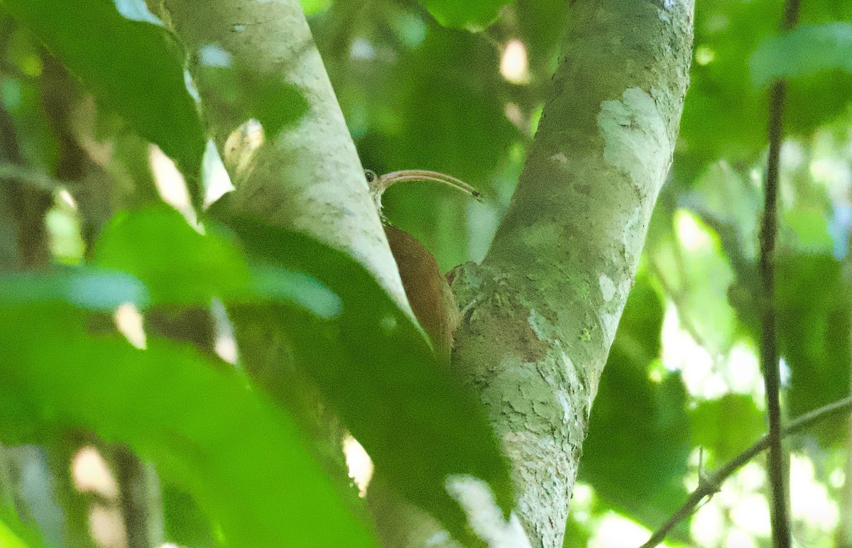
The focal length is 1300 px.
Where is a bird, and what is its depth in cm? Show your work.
Position in the image: (422, 262)
Opposite edges: (401, 171), (444, 362)
Apparent size = √((444 − 401)² + (362 − 171)²) = 196 px
Actual size ≈ 12.2 cm
Depth = focal length × actual size / apparent size = 1300 × 12.2 / 196 = 80.9 cm
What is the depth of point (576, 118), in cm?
87.9
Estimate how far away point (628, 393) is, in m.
1.22
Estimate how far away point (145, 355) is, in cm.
36.9
